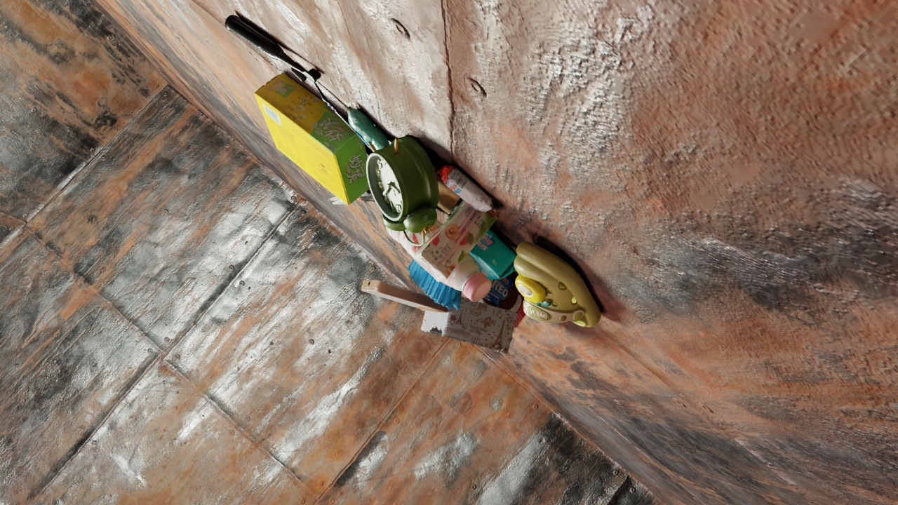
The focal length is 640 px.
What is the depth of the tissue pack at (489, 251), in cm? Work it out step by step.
Edges: (477, 240), (511, 274)
True span across the line of sight ≈ 7.4 cm
Span in the image = sqrt((511 - 477)^2 + (274 - 240)^2) = 48 px
Distance = focal length * true span / span in the image = 640 * 7.4 / 48 = 98.7 cm
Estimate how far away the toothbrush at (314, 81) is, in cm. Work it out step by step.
Edges: (290, 69), (374, 150)
True span across the line of sight ≈ 18.4 cm
Span in the image = sqrt((374 - 290)^2 + (150 - 69)^2) = 117 px
Distance = focal length * true span / span in the image = 640 * 18.4 / 117 = 100.6 cm
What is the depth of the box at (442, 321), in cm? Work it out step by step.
Edges: (361, 290), (520, 303)
True span across the line of sight ≈ 29.0 cm
Span in the image = sqrt((520 - 361)^2 + (303 - 290)^2) = 160 px
Distance = focal length * true span / span in the image = 640 * 29.0 / 160 = 116.0 cm
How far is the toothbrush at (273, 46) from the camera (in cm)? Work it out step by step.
Edges: (226, 18), (318, 78)
True span across the line of sight ≈ 16.9 cm
Span in the image = sqrt((318 - 226)^2 + (78 - 18)^2) = 110 px
Distance = focal length * true span / span in the image = 640 * 16.9 / 110 = 98.3 cm
